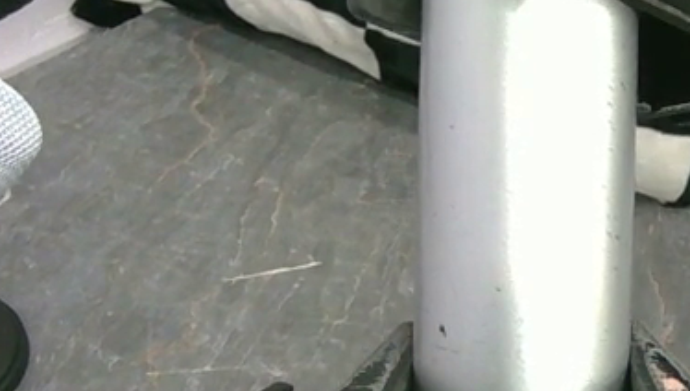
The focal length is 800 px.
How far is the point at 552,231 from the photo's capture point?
0.107m

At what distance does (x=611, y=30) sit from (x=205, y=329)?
48.7 centimetres

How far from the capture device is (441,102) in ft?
0.378

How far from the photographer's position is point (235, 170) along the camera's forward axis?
2.250ft

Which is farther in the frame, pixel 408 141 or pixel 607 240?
pixel 408 141

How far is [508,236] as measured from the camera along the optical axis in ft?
0.352

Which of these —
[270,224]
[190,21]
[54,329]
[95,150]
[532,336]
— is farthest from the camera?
[190,21]

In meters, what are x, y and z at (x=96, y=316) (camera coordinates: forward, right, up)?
(0.573, -0.159, -0.081)

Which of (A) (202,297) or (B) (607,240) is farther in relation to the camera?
(A) (202,297)

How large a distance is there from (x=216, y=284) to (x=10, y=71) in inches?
12.09

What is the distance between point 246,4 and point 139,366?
35.8cm

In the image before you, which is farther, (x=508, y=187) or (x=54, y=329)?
(x=54, y=329)

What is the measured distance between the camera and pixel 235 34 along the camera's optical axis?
834mm

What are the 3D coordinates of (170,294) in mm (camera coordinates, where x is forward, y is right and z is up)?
(589, -116, -69)

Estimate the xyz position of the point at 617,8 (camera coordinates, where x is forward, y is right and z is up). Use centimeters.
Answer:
(11.3, 4.0, 2.8)

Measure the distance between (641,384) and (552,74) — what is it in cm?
4.5

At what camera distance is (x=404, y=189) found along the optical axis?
2.235ft

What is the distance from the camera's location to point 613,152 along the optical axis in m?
0.110

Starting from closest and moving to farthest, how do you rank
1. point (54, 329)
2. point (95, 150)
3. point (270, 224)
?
1. point (54, 329)
2. point (270, 224)
3. point (95, 150)

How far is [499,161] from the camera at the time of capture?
109 millimetres

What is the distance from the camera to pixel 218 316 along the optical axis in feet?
1.886
